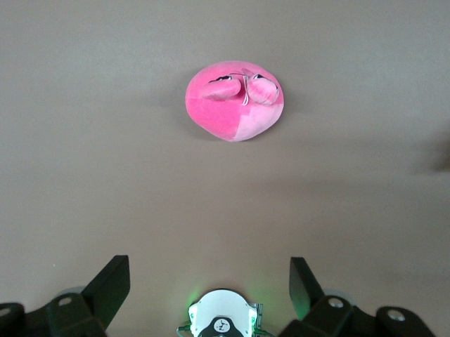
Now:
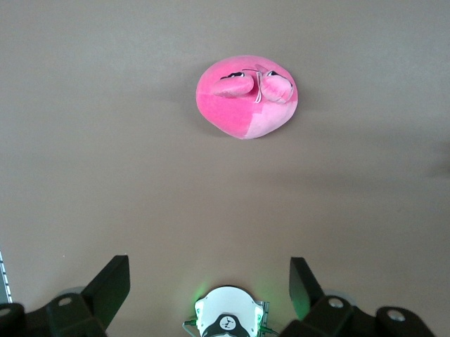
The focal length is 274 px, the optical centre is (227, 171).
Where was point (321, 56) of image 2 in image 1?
[305, 61]
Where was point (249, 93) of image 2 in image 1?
[236, 96]
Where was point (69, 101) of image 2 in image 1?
[60, 108]
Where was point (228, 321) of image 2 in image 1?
[222, 323]
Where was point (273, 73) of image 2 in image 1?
[259, 76]
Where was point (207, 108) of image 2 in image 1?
[197, 111]
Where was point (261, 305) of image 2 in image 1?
[254, 308]
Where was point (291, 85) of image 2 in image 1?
[276, 87]
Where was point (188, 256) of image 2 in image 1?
[181, 260]
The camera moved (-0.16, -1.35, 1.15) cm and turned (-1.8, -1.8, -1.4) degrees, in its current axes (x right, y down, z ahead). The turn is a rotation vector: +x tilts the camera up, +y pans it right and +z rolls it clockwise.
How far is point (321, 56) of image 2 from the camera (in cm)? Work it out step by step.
In image 1: (305, 61)
Lens distortion: small
Corrected for the turn = (305, 61) rotated by (1.8, 1.8, 1.4) degrees = (318, 52)
Disparity in y = 52 − 56 = -4 px, too small to triangulate
Estimated depth ≈ 52.2 cm
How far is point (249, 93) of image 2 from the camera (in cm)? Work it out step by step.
In image 1: (236, 96)
Lens distortion: small
Corrected for the turn = (236, 96) rotated by (1.8, 1.8, 1.4) degrees = (247, 87)
Disparity in y = 87 − 93 = -6 px, too small to triangulate
Estimated depth ≈ 41.4 cm
